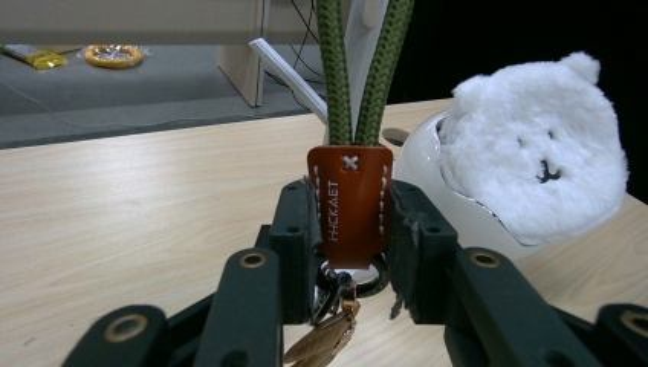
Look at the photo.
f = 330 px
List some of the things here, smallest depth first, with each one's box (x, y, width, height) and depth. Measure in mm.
white plush toy: [434, 52, 194, 194]; 236 mm
yellow plastic package: [0, 44, 67, 26]; 1560 mm
yellow tape roll: [86, 44, 56, 25]; 1649 mm

